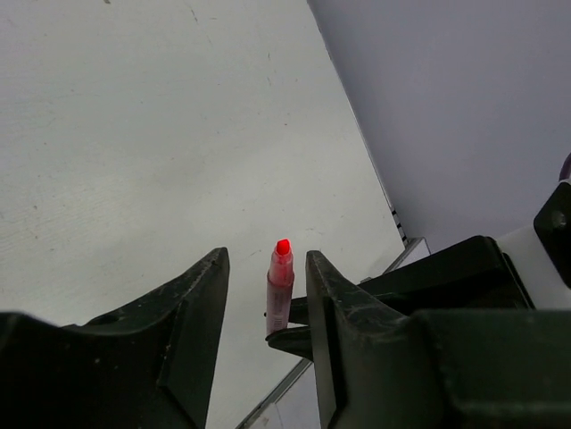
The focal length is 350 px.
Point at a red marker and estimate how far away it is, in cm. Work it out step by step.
Location: (280, 273)
Opposite edges: (267, 286), (292, 287)
Apparent size = sqrt((292 - 267)^2 + (287 - 286)^2) = 25 px
Physical size ≈ 1.0 cm
Depth = focal length * physical size / apparent size = 350 * 1.0 / 25 = 14.0 cm
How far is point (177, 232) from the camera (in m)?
0.381
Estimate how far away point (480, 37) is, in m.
0.546
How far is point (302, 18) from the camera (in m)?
0.612
